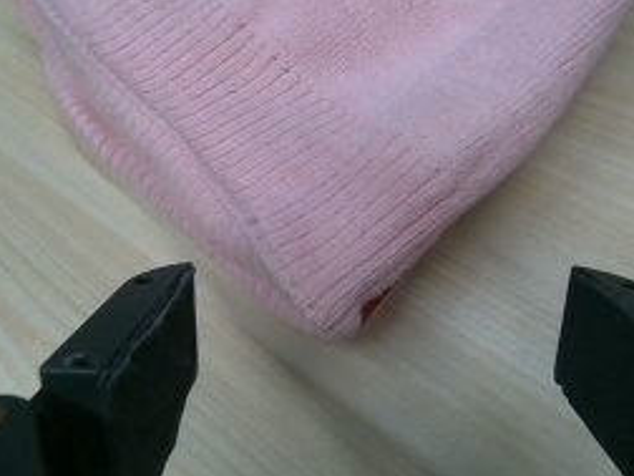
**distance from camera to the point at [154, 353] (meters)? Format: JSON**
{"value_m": 0.08}

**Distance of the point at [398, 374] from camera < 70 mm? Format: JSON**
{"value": false}

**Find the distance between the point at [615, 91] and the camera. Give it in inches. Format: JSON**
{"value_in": 6}

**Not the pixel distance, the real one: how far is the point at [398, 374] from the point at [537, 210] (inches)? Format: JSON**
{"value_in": 2}

